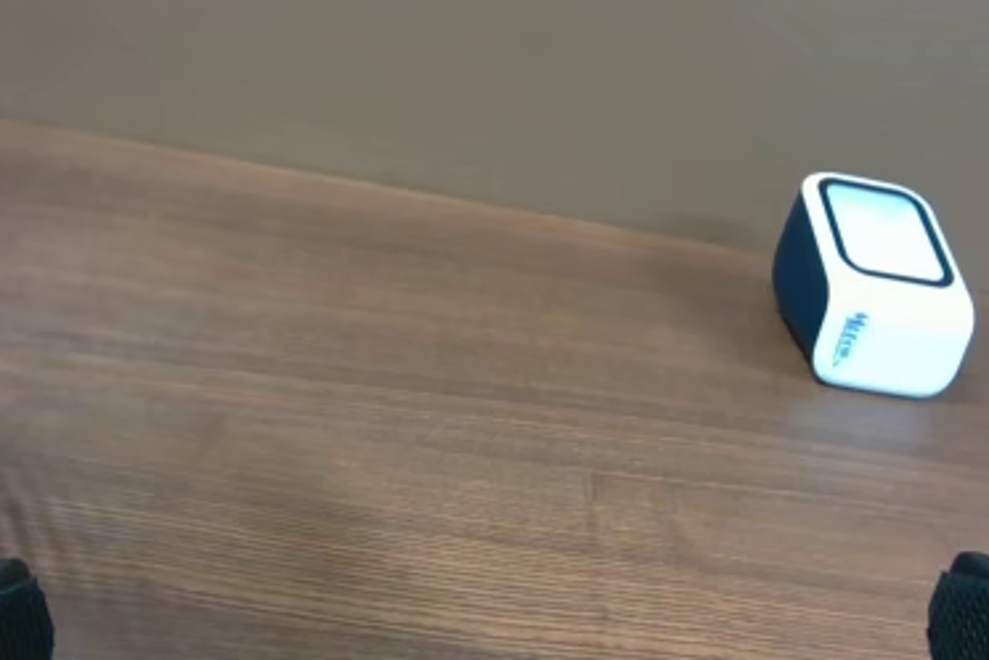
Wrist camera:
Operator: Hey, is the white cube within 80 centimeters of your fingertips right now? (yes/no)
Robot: Yes.
